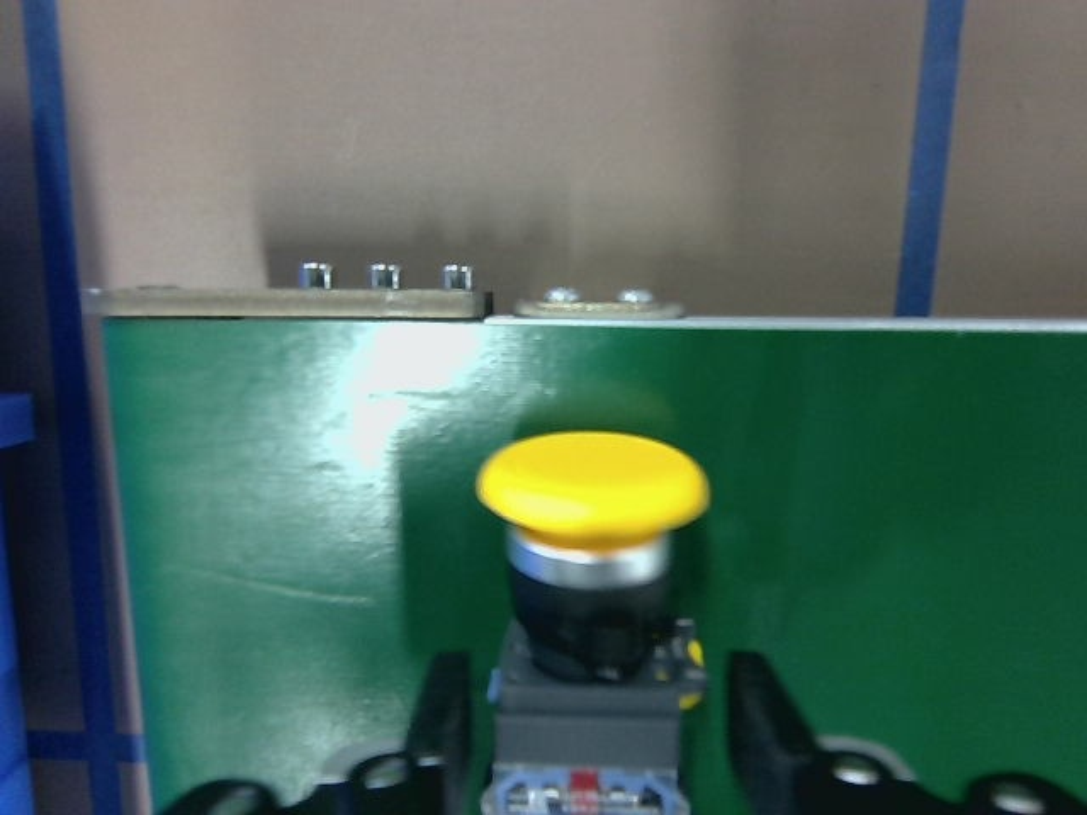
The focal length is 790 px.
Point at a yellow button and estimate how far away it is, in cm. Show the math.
Position in the image: (586, 491)
Edges: (478, 489), (707, 489)
Apparent size = 707 − 478 = 229 px
Real size ≈ 4.5 cm
Depth = focal length × real size / apparent size = 790 × 4.5 / 229 = 15.5 cm
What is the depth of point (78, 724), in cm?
26.2
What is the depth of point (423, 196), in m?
0.22
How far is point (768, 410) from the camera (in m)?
0.18
